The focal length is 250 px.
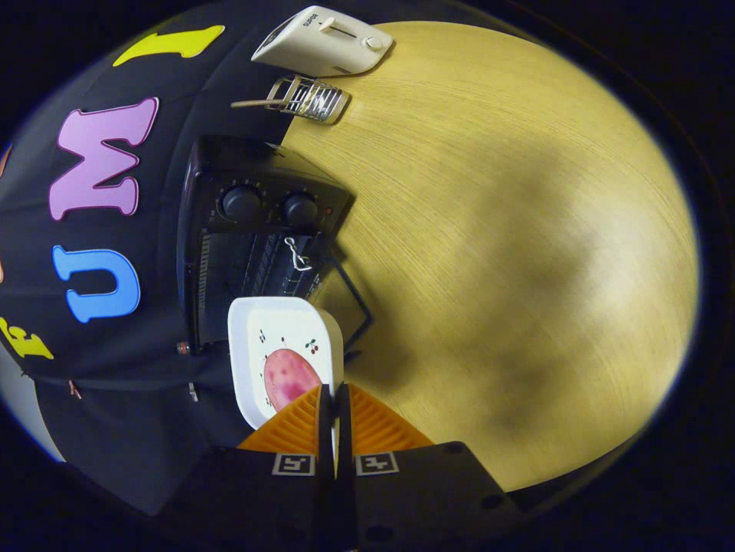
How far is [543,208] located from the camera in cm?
16.2

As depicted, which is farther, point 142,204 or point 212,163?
point 142,204

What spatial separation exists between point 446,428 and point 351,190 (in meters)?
0.356

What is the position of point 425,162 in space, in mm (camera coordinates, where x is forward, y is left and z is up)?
(235, -64, 135)

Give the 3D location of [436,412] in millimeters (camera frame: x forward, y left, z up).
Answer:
(242, -84, -177)

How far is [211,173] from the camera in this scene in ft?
0.556

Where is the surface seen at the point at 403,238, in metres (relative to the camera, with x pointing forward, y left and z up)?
(0.265, -0.039, 0.046)

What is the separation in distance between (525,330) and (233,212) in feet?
0.917

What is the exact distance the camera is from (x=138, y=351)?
2.009 ft

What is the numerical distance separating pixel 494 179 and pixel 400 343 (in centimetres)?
22.0

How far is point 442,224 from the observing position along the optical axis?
0.760 ft

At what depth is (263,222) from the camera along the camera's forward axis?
9.25 inches

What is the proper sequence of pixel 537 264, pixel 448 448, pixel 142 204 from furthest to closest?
pixel 142 204 → pixel 537 264 → pixel 448 448

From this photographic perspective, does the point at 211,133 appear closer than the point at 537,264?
No

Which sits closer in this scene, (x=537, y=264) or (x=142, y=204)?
(x=537, y=264)

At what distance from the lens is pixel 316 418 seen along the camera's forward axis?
0.097 m

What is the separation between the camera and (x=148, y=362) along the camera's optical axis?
609 millimetres

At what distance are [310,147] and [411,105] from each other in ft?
0.672

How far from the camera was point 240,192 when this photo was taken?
0.188 meters

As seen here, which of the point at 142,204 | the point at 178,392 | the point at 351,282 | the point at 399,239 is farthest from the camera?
the point at 178,392

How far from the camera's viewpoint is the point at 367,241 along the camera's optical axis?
0.300 m

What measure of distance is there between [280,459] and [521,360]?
0.685ft

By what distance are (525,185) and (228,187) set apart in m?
0.259
